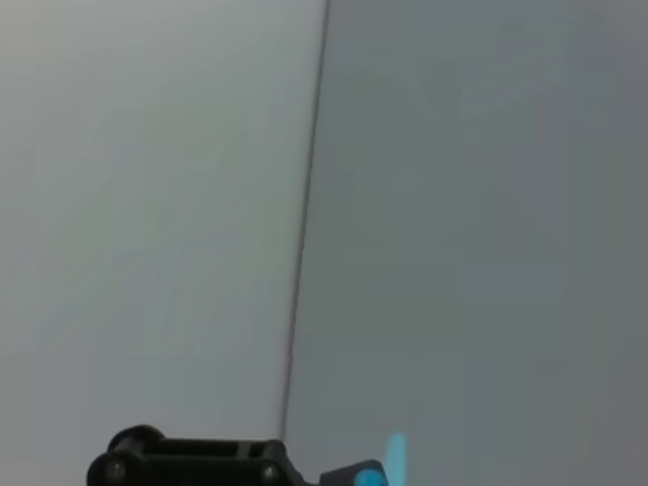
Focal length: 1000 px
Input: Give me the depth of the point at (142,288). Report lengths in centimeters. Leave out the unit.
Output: 82.4
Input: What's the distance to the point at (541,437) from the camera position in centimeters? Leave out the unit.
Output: 64.4
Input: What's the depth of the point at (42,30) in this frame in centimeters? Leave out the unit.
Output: 80.5
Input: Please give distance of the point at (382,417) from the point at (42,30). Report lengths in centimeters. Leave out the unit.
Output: 41.3
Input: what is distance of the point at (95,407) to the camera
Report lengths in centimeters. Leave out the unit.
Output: 79.2
